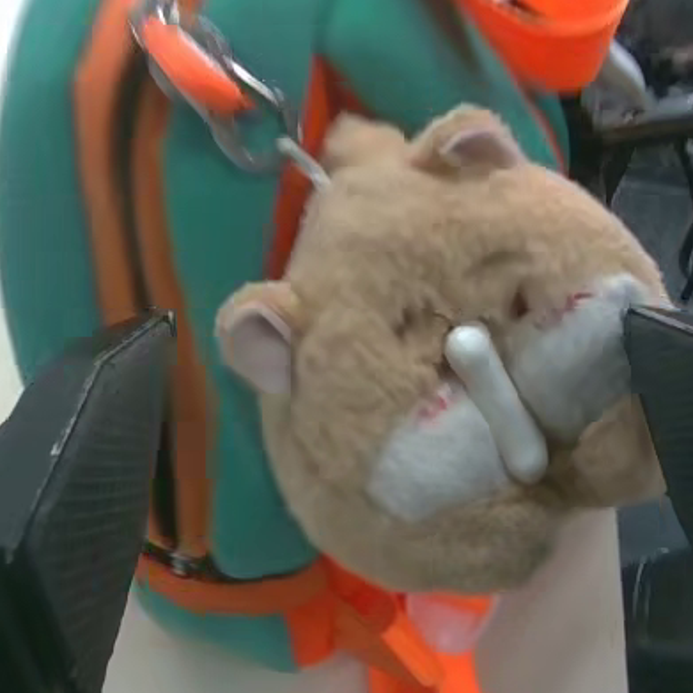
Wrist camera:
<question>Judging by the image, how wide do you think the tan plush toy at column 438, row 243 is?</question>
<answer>7 cm</answer>
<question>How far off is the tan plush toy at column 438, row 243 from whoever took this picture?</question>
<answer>11 cm</answer>
